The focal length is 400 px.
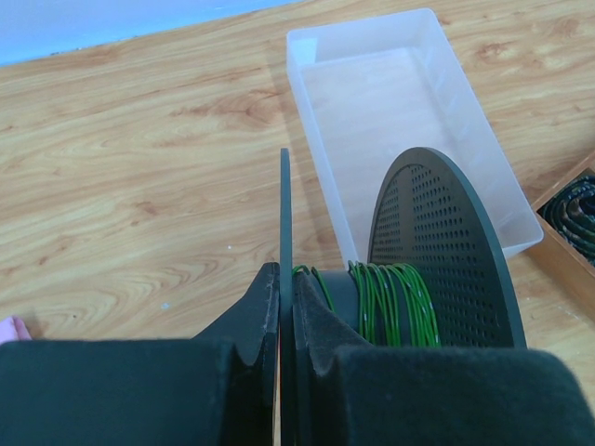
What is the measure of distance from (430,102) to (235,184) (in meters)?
0.251

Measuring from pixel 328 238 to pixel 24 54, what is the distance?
1.459 ft

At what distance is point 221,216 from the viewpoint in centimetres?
41.7

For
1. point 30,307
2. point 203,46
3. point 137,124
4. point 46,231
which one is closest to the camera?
point 30,307

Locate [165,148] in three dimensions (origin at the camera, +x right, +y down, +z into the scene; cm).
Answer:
(-14.7, -8.4, 44.6)

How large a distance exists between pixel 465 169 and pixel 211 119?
0.293 m

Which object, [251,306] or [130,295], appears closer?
[251,306]

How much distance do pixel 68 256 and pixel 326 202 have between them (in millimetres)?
267

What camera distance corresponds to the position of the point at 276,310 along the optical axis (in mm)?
103

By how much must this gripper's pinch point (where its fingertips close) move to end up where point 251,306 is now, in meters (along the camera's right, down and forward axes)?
(-0.008, 0.001, -0.047)

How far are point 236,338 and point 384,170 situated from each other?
0.387m

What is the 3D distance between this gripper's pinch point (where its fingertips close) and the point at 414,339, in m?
0.058

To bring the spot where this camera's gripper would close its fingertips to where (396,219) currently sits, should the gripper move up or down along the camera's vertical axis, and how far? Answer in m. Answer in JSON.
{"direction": "up", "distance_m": 0.022}

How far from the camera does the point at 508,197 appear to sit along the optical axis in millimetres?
394

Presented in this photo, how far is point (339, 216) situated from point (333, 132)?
12.9 cm

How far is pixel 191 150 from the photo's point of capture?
1.463ft

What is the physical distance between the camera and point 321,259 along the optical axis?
40.4 centimetres

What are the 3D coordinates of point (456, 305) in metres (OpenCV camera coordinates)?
(0.059, 0.030, 0.148)

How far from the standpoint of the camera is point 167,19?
509mm

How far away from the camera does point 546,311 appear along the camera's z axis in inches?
15.41

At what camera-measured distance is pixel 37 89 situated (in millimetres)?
470

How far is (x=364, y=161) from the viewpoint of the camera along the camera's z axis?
44.7 centimetres

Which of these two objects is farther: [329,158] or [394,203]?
[329,158]

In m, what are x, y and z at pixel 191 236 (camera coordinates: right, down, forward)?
(-0.108, 0.014, 0.409)

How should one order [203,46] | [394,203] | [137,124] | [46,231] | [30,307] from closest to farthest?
[394,203], [30,307], [46,231], [137,124], [203,46]

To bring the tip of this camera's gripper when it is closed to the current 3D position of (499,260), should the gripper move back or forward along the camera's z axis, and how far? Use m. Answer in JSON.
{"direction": "back", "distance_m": 0.022}

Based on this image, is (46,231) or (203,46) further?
(203,46)
